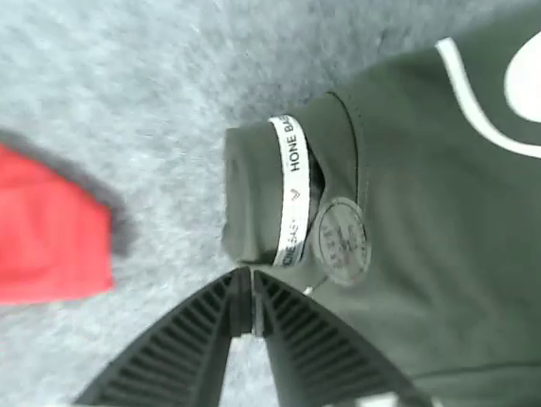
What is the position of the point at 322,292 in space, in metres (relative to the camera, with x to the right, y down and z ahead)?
(0.022, 0.037, 0.179)

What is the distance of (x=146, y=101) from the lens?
19.0cm

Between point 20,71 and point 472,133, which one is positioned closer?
point 472,133

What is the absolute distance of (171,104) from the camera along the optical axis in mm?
189

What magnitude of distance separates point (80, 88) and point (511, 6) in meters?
0.183

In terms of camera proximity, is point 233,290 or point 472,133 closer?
point 233,290

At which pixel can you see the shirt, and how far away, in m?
(449, 216), 0.172 m

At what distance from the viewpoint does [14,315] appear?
21.9cm

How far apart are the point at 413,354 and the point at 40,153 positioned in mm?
190

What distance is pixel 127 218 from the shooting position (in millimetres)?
202

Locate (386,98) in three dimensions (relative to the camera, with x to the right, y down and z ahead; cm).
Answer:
(4.6, -4.1, 16.8)

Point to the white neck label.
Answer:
(289, 191)

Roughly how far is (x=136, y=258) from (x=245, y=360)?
73 millimetres

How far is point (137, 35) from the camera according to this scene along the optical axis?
0.607 feet

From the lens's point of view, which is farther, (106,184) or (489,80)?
(106,184)

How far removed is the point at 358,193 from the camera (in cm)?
17.2

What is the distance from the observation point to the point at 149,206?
0.655 feet

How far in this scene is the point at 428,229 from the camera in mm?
173
